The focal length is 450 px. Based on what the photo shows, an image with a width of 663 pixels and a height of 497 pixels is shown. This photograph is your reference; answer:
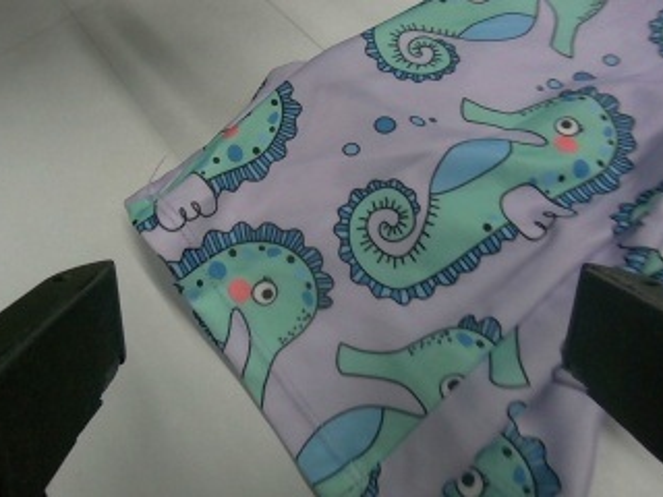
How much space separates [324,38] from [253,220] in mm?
125

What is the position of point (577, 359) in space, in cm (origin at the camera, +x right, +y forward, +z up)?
(4.8, 9.2, -2.2)

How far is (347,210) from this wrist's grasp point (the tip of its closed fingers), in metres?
0.056

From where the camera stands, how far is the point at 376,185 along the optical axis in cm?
16.4

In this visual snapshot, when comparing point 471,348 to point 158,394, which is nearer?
point 471,348

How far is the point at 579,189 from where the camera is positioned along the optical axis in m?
0.166

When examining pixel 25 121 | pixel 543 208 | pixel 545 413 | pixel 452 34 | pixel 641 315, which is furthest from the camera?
pixel 25 121

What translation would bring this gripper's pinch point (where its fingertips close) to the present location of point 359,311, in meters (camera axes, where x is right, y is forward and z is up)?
(0.009, 0.048, -0.014)

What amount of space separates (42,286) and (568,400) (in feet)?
0.465

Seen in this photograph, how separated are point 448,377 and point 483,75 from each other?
12.4 centimetres

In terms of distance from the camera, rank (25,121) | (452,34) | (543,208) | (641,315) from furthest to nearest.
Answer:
(25,121) > (452,34) > (543,208) > (641,315)

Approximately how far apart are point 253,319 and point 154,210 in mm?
52

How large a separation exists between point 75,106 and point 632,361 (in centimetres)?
25.3

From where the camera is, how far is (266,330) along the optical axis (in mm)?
158

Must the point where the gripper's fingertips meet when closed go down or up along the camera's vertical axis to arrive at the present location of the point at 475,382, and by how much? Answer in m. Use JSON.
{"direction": "down", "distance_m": 0.032}

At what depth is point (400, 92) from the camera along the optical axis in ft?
0.596

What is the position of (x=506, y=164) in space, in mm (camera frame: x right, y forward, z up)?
(62, 165, 30)

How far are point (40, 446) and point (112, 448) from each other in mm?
111

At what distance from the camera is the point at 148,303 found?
0.586 feet

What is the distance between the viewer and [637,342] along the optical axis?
78mm

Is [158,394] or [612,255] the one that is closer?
[612,255]

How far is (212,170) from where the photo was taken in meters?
0.161

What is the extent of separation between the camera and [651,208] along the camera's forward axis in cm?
14.6

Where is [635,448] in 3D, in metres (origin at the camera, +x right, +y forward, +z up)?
(0.097, 0.150, -0.064)

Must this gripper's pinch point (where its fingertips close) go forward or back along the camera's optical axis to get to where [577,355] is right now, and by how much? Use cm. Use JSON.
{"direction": "back", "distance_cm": 2.1}

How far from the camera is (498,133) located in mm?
175

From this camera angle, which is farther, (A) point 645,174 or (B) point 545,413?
(A) point 645,174
